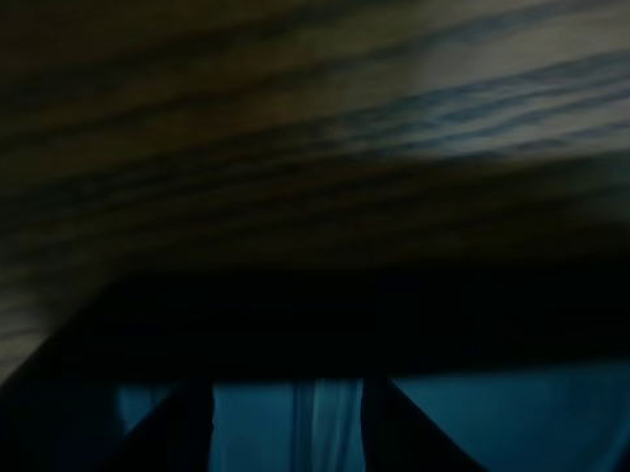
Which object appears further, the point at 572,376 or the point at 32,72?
the point at 572,376

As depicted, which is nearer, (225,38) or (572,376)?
(225,38)

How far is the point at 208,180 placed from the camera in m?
0.093

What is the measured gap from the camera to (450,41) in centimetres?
8.7

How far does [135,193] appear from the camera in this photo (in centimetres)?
9.3

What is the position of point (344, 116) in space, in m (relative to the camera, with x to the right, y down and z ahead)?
(0.006, -0.026, 0.091)

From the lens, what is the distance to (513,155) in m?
0.101

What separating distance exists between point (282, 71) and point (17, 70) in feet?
0.170

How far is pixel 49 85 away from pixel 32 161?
0.017 m

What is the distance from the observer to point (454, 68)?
0.090 meters

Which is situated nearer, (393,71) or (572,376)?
(393,71)

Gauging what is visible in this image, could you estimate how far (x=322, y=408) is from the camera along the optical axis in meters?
0.127

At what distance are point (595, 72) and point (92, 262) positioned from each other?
0.121 m

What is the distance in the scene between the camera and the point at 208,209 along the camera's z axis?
3.79 inches

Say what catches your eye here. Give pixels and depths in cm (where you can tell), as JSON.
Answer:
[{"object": "tray", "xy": [265, 308], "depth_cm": 9.4}, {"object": "clear test tube", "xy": [324, 418]}]

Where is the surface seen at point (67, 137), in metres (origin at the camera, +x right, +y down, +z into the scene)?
(-0.052, -0.021, 0.085)

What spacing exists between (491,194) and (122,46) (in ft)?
0.286

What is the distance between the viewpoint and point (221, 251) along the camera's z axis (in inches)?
4.00
